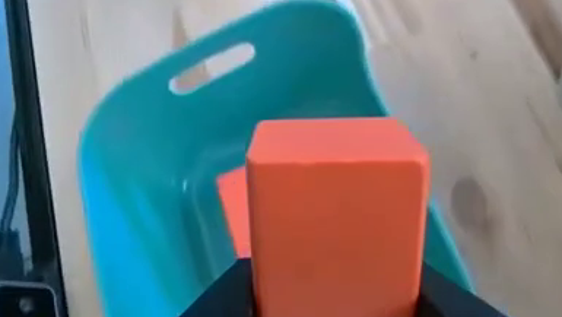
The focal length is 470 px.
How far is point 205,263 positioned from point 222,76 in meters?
0.11

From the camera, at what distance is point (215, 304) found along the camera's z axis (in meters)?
0.08

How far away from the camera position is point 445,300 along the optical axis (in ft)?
0.26

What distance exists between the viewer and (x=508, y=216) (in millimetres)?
240

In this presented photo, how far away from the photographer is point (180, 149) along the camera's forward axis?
0.28 metres

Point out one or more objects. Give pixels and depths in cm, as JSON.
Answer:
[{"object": "red block", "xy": [335, 238], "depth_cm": 7.9}]

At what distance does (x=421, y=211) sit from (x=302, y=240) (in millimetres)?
20

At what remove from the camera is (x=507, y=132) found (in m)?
0.26

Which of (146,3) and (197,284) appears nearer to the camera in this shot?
(197,284)

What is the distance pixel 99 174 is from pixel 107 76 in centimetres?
14.0

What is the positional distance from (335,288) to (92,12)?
0.36 meters

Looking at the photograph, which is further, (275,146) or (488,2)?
(488,2)

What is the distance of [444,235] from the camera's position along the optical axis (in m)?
0.20

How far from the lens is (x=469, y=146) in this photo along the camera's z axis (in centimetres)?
25.7

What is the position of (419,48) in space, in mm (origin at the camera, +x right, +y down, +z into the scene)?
(81, -64, 284)

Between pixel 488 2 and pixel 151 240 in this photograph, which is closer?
pixel 151 240

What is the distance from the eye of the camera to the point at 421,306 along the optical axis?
3.18 inches

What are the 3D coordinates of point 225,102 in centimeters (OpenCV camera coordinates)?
(-3.1, -3.0, 26.7)
